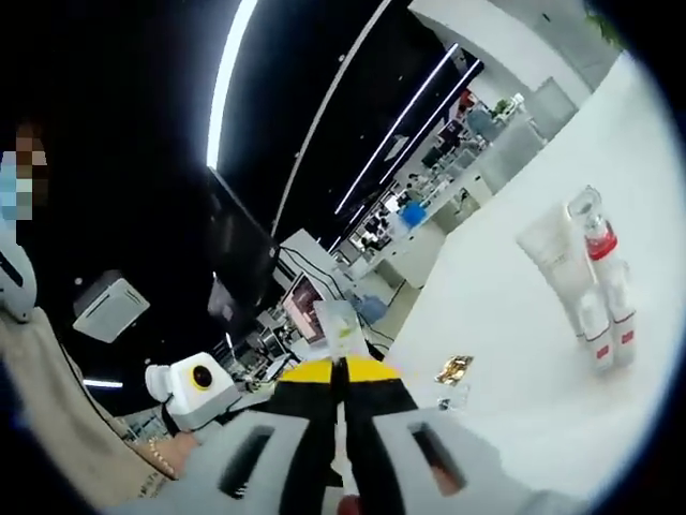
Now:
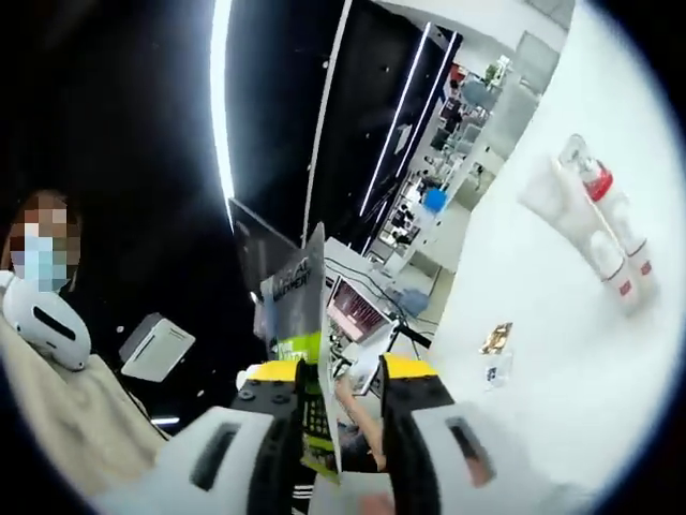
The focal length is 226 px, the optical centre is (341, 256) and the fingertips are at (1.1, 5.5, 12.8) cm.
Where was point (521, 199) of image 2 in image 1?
[518, 237]
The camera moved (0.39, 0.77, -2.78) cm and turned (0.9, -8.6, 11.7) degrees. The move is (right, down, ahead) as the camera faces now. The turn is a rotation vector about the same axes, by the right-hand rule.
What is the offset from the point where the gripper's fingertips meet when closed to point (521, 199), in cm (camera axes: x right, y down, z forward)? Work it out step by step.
In image 1: (518, 237)
Lens distortion: too large to triangulate
Depth by eye ≈ 15.7 cm
Right of the camera ≈ 17.0 cm
Down from the camera ≈ -5.5 cm
Offset = (right, down, depth) - fingertips = (17.0, -5.5, 15.7) - (1.1, 5.5, 12.8) = (15.9, -11.0, 2.9) cm
Would the fingertips close on that exact spot? no
